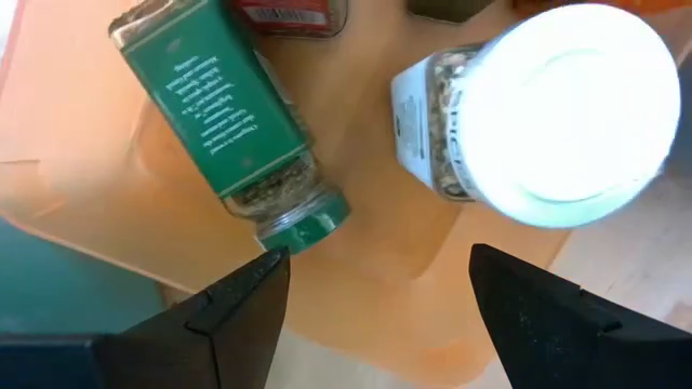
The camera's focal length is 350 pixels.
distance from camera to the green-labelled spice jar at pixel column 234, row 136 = 135 millimetres
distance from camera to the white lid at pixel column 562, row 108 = 70 millimetres
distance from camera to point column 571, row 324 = 65 millimetres
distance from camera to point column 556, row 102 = 69 millimetres
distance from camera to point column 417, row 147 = 120 millimetres
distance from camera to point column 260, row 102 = 133 millimetres
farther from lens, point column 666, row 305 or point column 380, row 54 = point column 666, row 305
